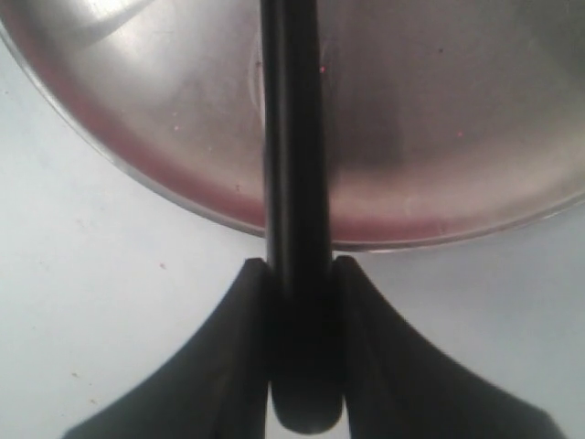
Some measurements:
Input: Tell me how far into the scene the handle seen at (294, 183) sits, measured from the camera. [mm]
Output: 120 millimeters
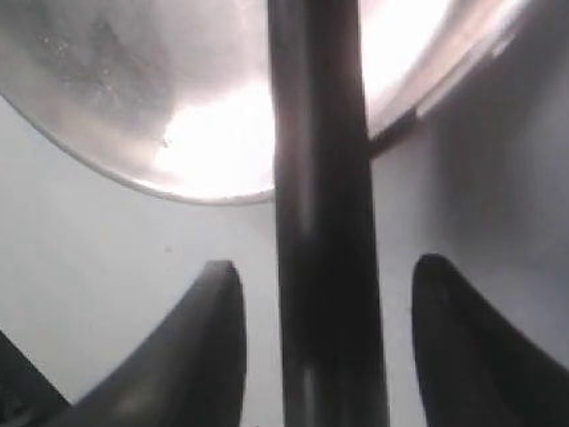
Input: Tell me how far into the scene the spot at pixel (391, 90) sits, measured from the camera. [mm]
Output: 125 millimeters
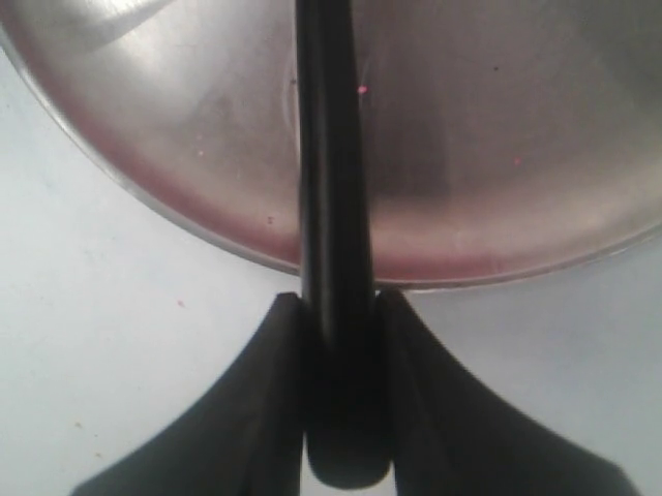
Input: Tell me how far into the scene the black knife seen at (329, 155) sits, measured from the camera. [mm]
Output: 127 millimeters
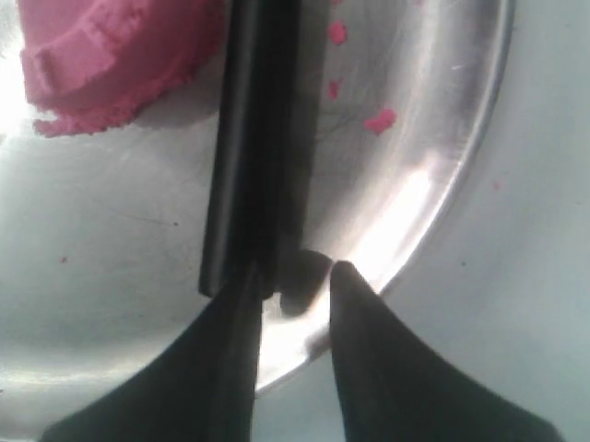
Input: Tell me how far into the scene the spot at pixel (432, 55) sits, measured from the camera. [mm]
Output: 132 millimeters
